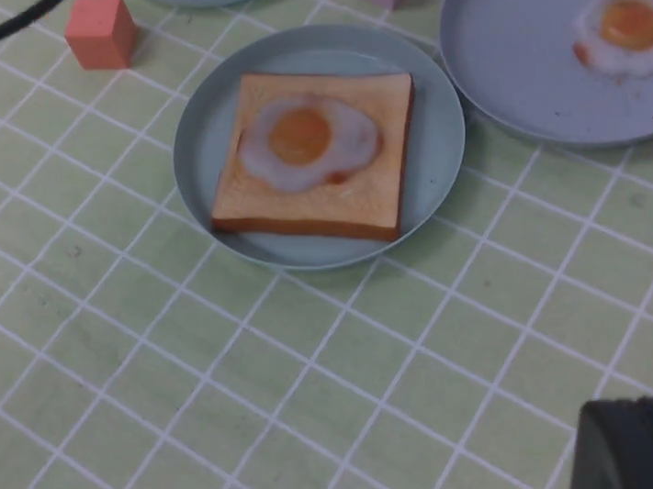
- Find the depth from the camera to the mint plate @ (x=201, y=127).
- 21.9 in from the camera.
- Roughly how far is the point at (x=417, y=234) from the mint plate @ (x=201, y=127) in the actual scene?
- Around 6.4 in, point to point.
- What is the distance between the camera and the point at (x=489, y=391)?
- Maybe 18.1 in.
